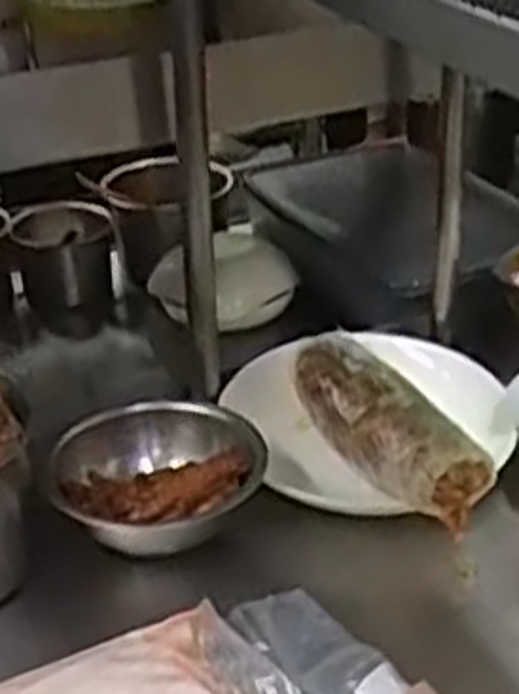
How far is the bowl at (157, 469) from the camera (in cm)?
95.5
